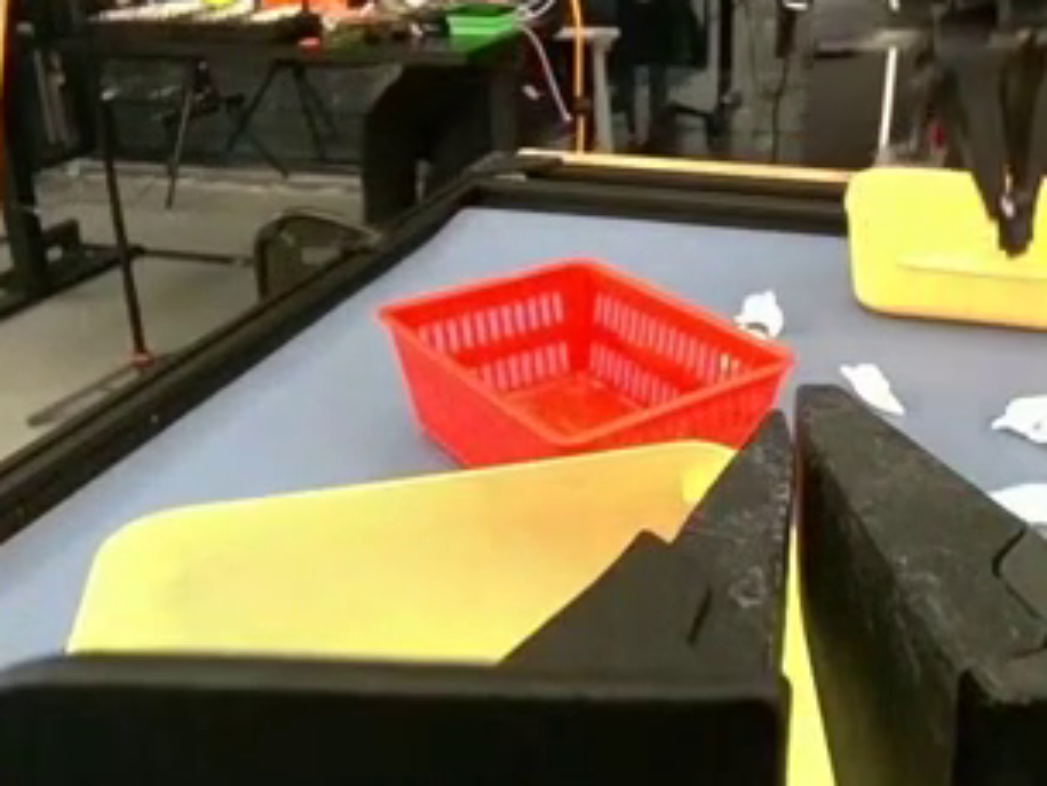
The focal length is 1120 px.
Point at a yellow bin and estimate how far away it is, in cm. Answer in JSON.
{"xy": [935, 272], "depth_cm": 60.5}
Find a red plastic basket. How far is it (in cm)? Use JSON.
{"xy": [561, 362], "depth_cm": 54.0}
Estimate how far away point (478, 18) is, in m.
2.31
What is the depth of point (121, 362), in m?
2.52
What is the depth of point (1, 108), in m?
2.34
